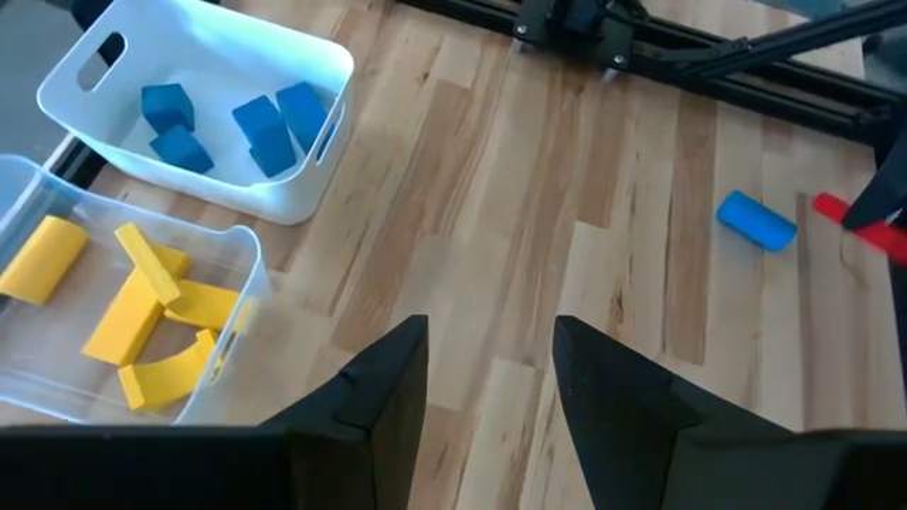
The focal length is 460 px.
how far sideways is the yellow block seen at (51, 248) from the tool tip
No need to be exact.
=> 0.30 m to the left
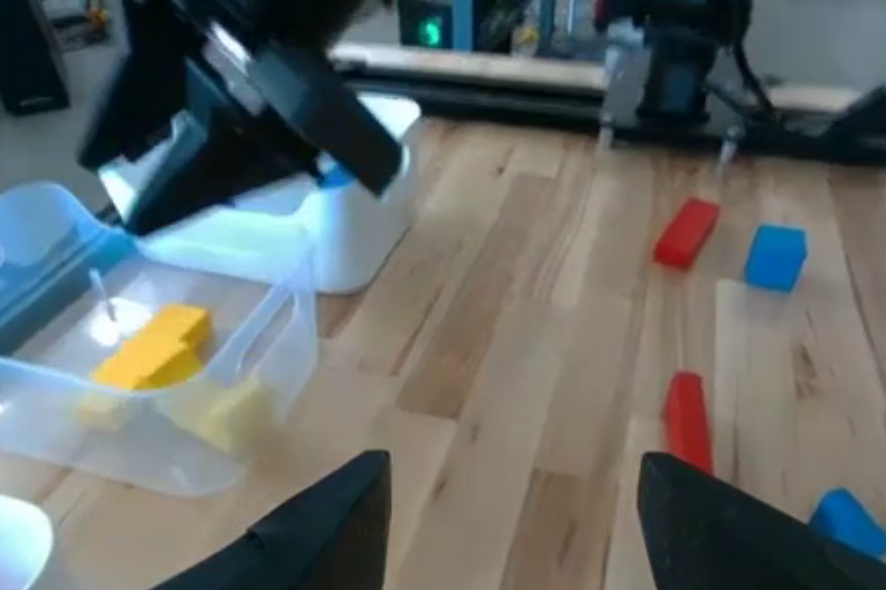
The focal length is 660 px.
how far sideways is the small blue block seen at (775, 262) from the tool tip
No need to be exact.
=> 0.19 m to the right
